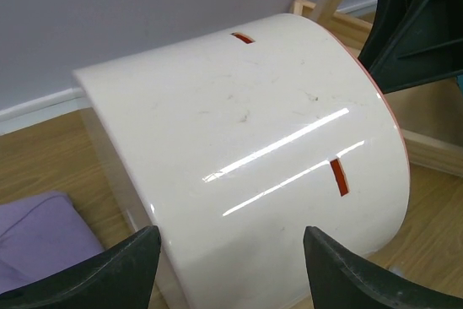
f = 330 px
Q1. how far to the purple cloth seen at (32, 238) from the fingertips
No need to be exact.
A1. 27 cm

